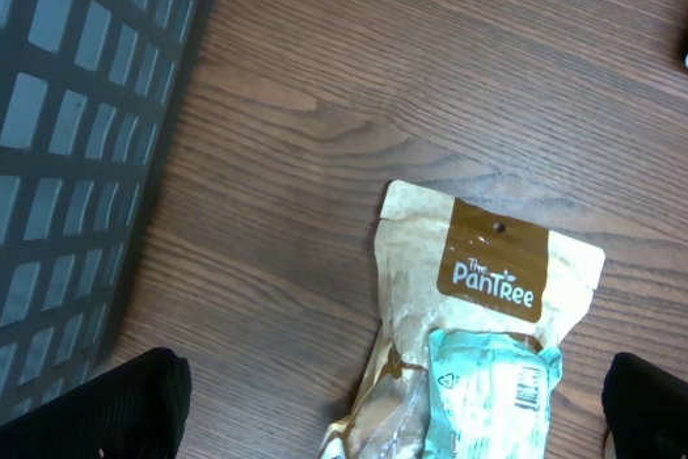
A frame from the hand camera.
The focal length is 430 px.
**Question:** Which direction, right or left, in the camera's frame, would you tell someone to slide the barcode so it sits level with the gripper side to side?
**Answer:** left

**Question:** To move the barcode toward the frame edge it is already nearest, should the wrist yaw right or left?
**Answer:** left

